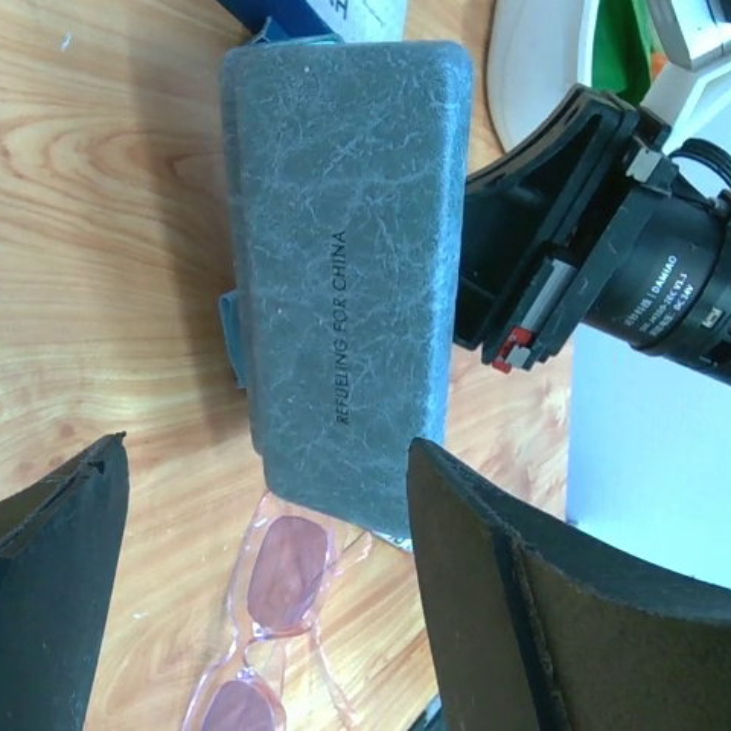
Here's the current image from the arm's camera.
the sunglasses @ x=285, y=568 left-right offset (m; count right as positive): 0.008
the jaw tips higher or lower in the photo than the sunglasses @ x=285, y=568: higher
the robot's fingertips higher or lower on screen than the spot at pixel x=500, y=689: higher
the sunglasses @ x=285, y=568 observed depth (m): 0.339
